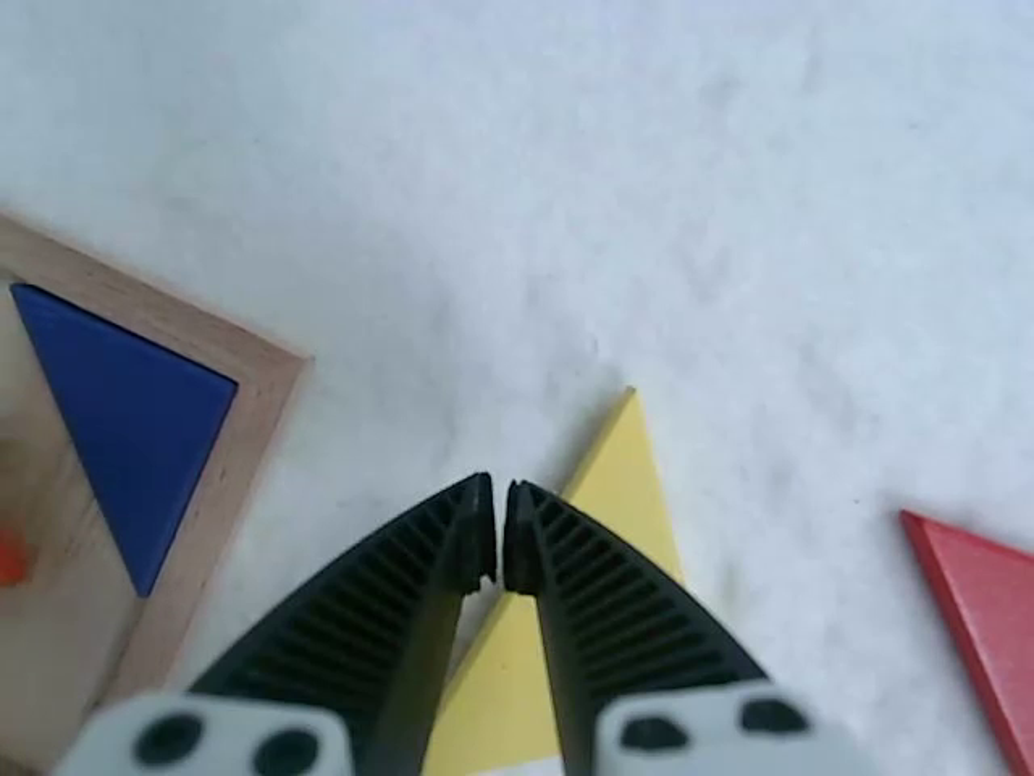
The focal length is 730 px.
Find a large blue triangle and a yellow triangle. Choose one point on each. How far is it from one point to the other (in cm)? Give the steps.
Large blue triangle: pixel (141, 408), depth ~ 14.9 cm
Yellow triangle: pixel (493, 723), depth ~ 14.9 cm
Gap across the image ~ 9.6 cm
Depth gap = 14.9 - 14.9 = 0.0 cm
Distance = sqrt(gap across the image**2 + depth gap**2) = sqrt(9.6**2 + 0.0**2) = 9.6 cm
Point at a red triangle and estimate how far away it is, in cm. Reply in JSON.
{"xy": [981, 581], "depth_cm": 14.1}
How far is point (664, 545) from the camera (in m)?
0.147
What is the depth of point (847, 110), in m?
0.139
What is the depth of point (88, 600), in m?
0.155
